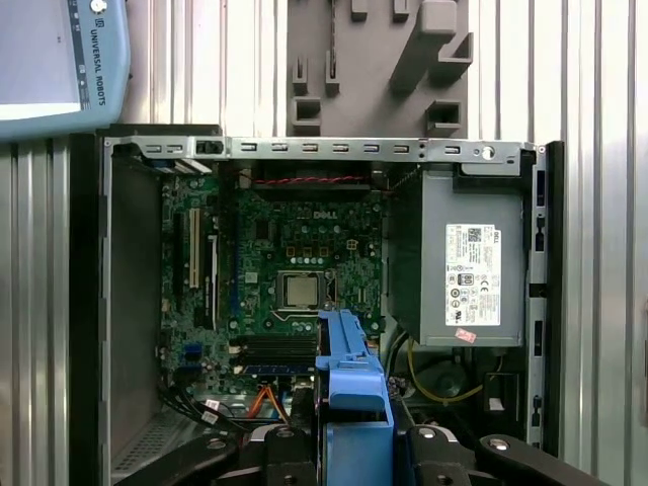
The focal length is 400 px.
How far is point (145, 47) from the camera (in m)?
0.45
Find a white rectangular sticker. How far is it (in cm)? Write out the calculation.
Location: (473, 245)
Opposite edges: (473, 225), (473, 325)
Span in pixels = 325 - 225 = 100 px
Physical span ~ 7.7 cm
Distance from the camera = focal length * physical span / span in pixels = 400 * 7.7 / 100 = 30.8 cm
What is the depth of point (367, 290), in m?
0.45
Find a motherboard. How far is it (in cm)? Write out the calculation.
Location: (253, 263)
Opposite edges: (162, 285), (381, 285)
Span in pixels = 381 - 162 = 219 px
Physical span ~ 24.2 cm
Distance from the camera = focal length * physical span / span in pixels = 400 * 24.2 / 219 = 44.2 cm
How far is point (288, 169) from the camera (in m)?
0.30
